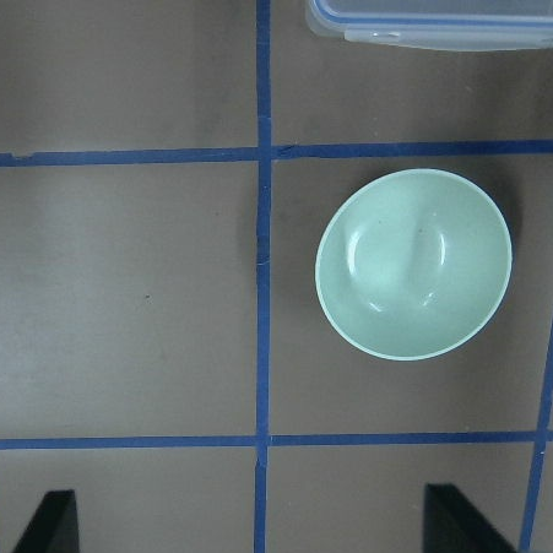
Input: The green bowl near <416, 258>: how wide?
Output: around 13.2 cm
